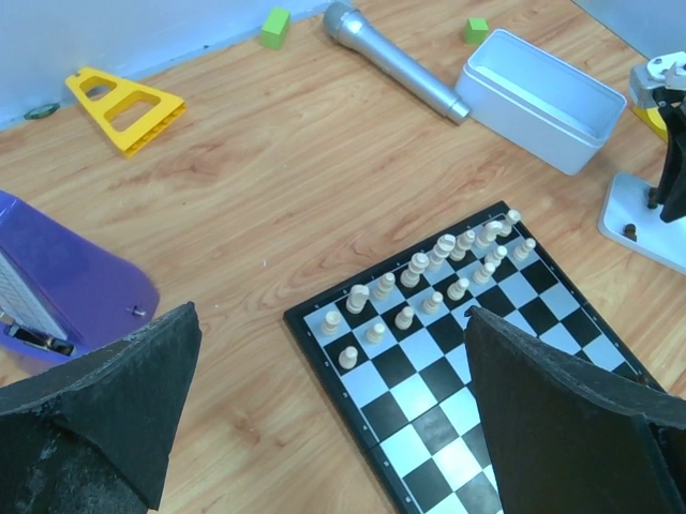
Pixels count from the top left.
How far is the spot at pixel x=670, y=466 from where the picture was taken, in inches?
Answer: about 2.4 in
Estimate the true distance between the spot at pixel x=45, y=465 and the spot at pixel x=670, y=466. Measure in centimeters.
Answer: about 8.8 cm
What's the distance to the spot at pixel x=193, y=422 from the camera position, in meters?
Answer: about 0.391 m
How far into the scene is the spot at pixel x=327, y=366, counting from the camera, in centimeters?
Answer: about 41.3 cm
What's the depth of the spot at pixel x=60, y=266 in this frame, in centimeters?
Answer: about 29.1 cm
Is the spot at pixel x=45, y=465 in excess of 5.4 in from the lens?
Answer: no
